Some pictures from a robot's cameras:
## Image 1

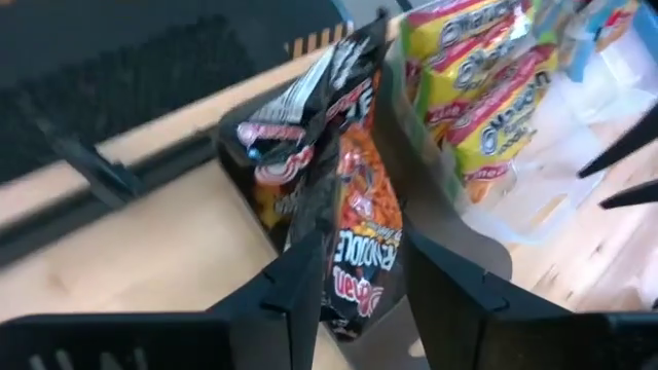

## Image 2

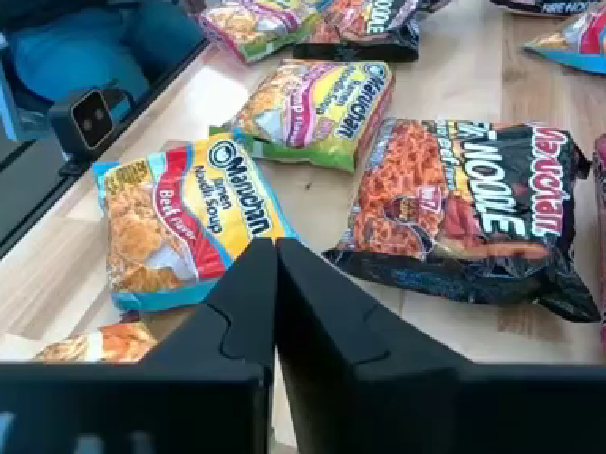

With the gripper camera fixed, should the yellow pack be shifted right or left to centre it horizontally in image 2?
right
